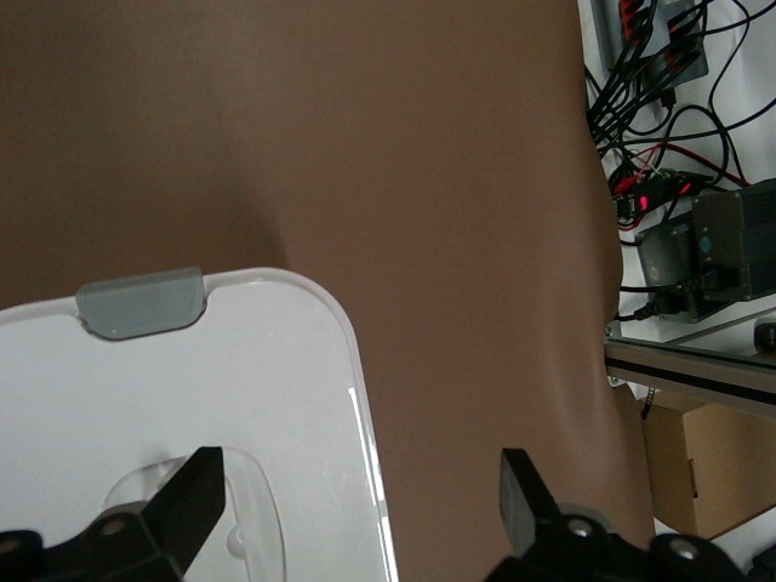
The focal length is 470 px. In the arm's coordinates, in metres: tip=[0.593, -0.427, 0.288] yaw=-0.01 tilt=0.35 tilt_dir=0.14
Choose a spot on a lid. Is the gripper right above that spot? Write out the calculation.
Lid: at (260, 381)
Where the gripper would land: (301, 389)
Gap right in the picture ~ -0.025 m
Gap up in the picture ~ 0.007 m
Picture right, in the arm's axes = (cos(yaw), sin(yaw)) = (cos(-0.01), sin(-0.01)) = (1.000, -0.010)
Picture up, in the arm's axes = (-sin(yaw), cos(yaw)) = (0.010, 1.000)
Move = gap right * picture right + gap up * picture up = -0.025 * (1.000, -0.010) + 0.007 * (0.010, 1.000) = (-0.025, 0.007) m
Goal = tip + move = (0.593, -0.427) + (-0.025, 0.007) = (0.568, -0.420) m
Length of the move = sqrt((-0.025)**2 + 0.007**2) = 0.026 m
Lined up (within 0.02 m)? 0.026 >= 0.02, so no
